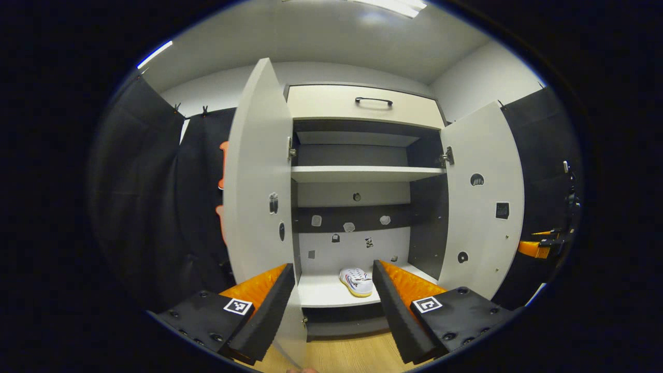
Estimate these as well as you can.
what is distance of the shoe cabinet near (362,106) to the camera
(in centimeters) 42 cm
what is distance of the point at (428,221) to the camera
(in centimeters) 54 cm
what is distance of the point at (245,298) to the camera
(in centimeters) 8 cm
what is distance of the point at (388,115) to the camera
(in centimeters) 42 cm
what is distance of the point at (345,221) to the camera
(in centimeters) 68 cm
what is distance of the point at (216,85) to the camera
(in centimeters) 100 cm
